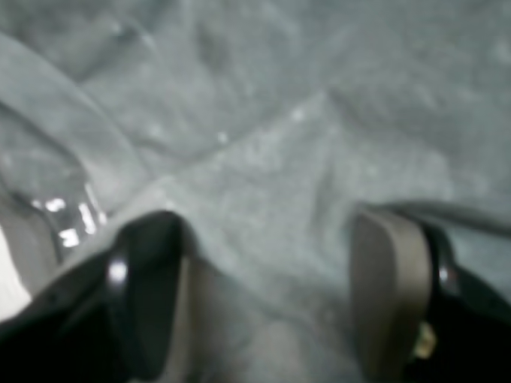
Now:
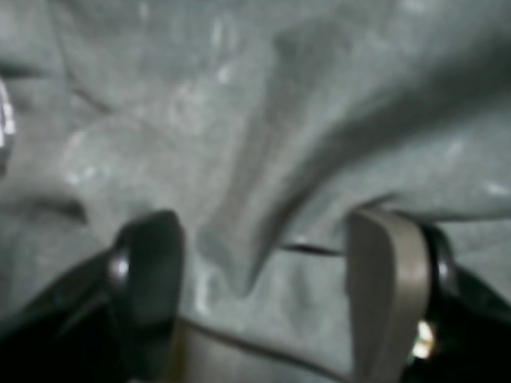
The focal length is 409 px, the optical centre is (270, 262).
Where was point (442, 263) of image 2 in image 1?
on the gripper
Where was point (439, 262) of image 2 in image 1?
on the gripper
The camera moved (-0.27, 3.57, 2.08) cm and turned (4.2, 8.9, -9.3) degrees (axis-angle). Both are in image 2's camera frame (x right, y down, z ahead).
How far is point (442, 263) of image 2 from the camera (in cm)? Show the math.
Match in image 1: it moves with the camera, so can't triangulate
Estimated depth ≈ 7.9 cm
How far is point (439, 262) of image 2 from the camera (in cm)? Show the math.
Match in image 1: it moves with the camera, so can't triangulate
Estimated depth ≈ 7.9 cm
